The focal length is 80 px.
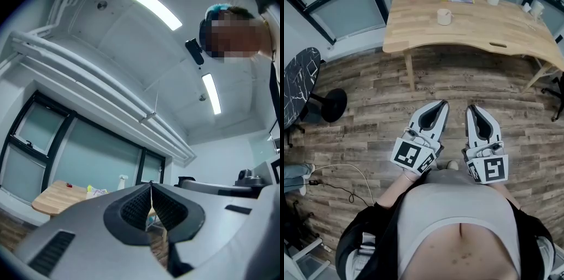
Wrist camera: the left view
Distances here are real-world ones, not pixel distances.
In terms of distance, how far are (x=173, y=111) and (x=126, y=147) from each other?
202.0 centimetres

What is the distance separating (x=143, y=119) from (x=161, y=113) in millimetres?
1103

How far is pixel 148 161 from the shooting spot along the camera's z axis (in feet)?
6.99

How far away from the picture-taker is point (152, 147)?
1979 mm

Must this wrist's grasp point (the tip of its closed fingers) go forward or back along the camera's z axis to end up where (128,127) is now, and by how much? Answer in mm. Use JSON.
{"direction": "forward", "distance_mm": 1451}

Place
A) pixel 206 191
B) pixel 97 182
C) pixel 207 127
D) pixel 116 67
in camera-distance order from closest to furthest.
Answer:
pixel 206 191, pixel 97 182, pixel 116 67, pixel 207 127

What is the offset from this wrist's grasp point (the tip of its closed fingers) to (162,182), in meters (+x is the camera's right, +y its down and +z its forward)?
(0.608, 1.206, 2.072)

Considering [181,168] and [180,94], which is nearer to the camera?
[180,94]

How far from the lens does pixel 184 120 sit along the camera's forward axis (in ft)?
9.37

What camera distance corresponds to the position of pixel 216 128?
237.5 cm

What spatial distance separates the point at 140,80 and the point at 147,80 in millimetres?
174

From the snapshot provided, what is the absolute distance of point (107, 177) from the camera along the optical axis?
140.3cm

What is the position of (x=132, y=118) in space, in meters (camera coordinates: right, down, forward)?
(-0.139, -0.399, 1.499)

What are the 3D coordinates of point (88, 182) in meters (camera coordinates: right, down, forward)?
(-0.859, 0.693, 1.180)

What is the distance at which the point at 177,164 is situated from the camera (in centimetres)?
247.6

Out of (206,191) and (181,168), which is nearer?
(206,191)

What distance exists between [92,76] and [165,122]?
205.3 cm

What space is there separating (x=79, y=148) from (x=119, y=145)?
769mm

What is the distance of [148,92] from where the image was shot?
83.24 inches

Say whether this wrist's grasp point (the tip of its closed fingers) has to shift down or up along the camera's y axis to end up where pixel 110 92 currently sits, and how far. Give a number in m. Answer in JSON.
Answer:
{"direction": "up", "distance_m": 0.717}

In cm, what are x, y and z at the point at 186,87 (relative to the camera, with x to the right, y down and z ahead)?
(122.2, -142.0, 178.5)

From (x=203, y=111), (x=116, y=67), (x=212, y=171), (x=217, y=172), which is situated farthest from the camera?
(x=203, y=111)

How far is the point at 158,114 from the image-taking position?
218.7 centimetres

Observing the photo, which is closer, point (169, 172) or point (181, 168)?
point (169, 172)

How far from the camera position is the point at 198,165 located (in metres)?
2.41

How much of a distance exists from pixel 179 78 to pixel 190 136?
240.9cm

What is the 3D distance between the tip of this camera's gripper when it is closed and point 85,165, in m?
1.49
